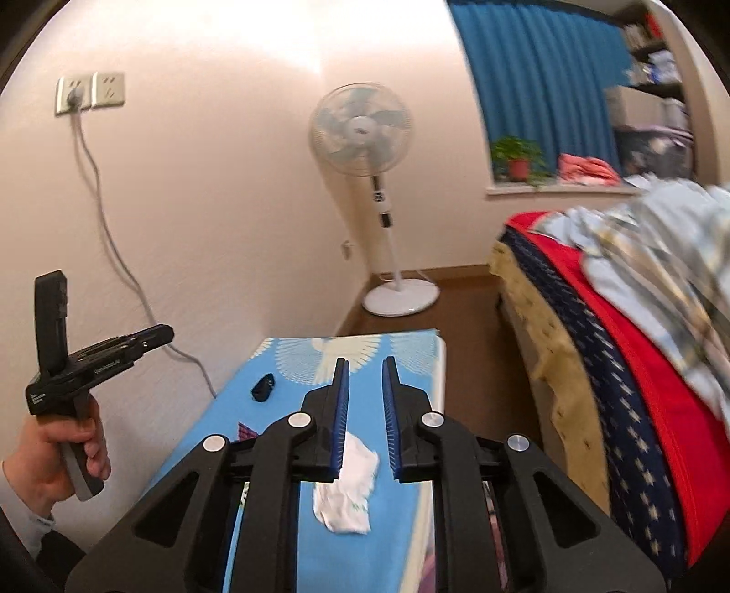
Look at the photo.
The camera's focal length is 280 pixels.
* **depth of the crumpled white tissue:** 30.4 cm.
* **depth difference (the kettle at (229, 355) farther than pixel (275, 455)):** Not visible.
